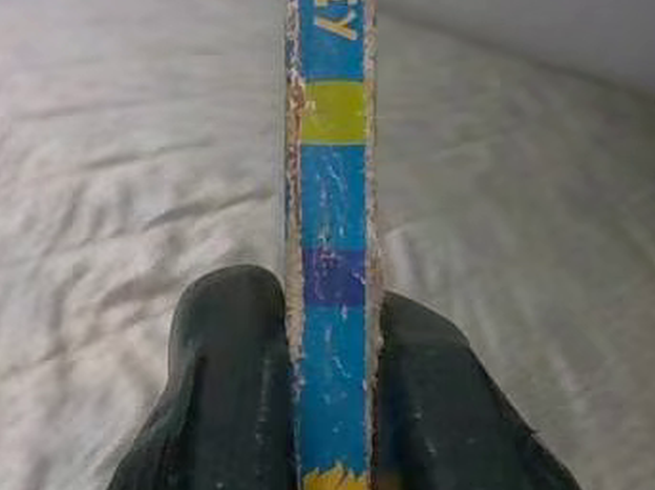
Q1. which of the spot at pixel x=100, y=6 and the book at x=333, y=193 does the camera see from farther away
A1. The spot at pixel x=100, y=6

Q2. How much deeper does the spot at pixel x=62, y=435 sit in the image than the spot at pixel x=474, y=452? No need to be exact.
A2. 40 cm

Q3. how far apart the book at x=333, y=193 and the spot at pixel x=29, y=170
No need to be exact.
A3. 65 cm

Q4. Relative to the camera, is the spot at pixel x=367, y=277 nearer than the spot at pixel x=86, y=136? Answer yes or no.
A4. Yes

Q5. Which has the larger distance to the camera, the spot at pixel x=629, y=321 or the spot at pixel x=29, y=170?
A5. The spot at pixel x=629, y=321

Q6. Quick check: how far is the spot at pixel x=62, y=435 from the spot at pixel x=86, y=136? No need to be exact.
A6. 37 cm

